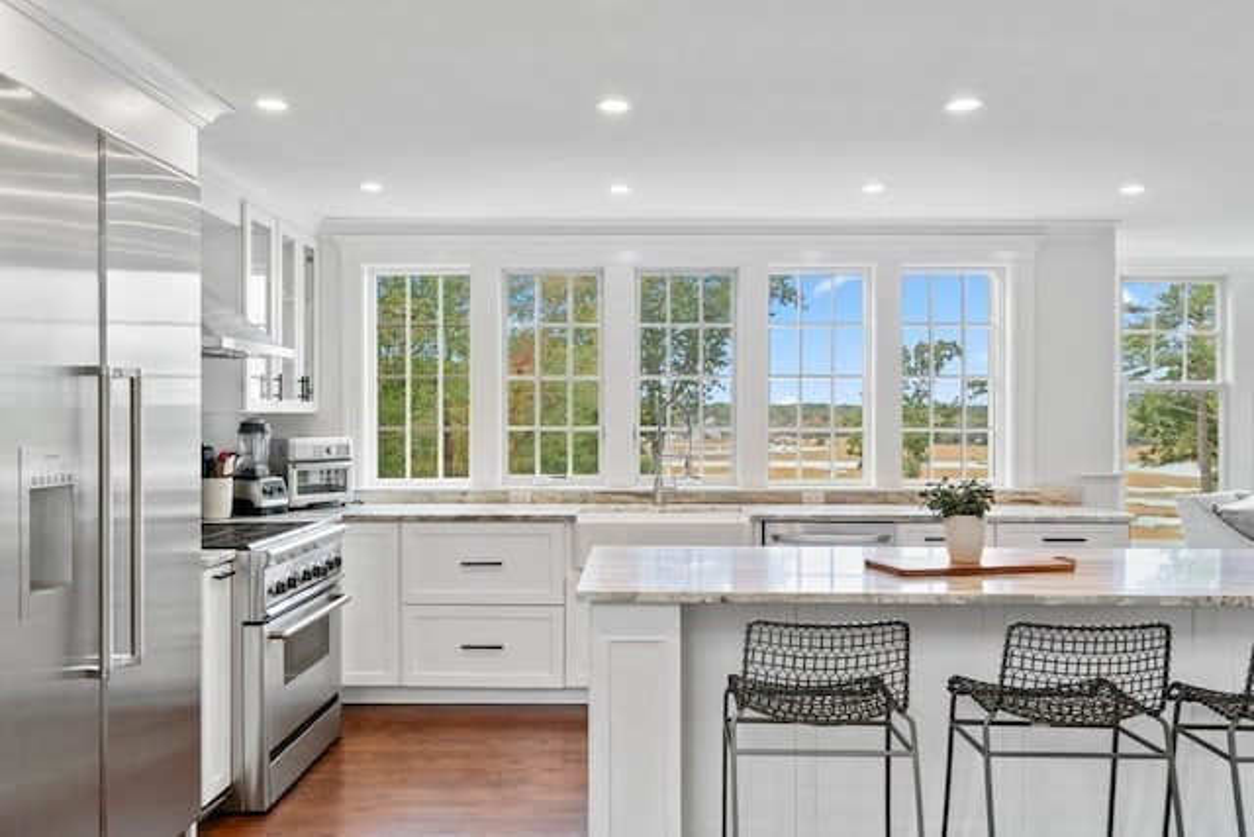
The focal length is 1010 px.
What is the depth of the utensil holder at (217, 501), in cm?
430.9
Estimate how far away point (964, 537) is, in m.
3.180
